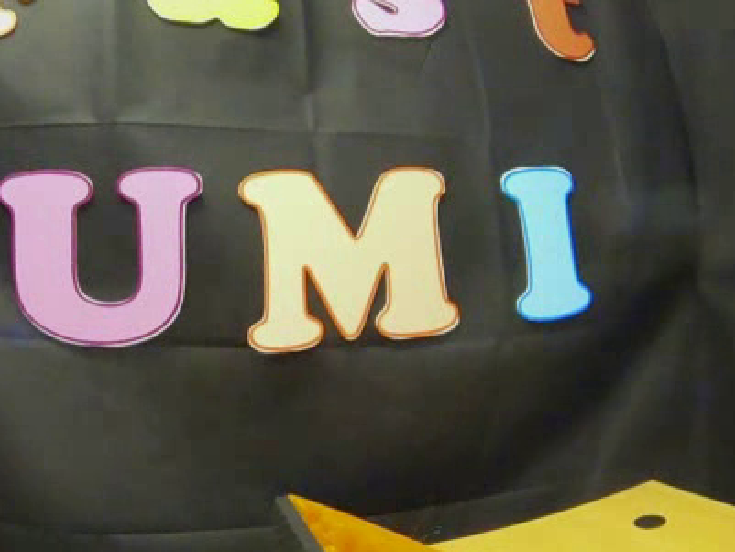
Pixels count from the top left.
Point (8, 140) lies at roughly 72.0cm from the camera.
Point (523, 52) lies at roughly 100.8cm from the camera.
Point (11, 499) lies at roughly 68.6cm from the camera.
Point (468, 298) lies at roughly 91.8cm from the camera.
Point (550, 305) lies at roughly 93.4cm from the camera.
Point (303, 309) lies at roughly 82.5cm from the camera.
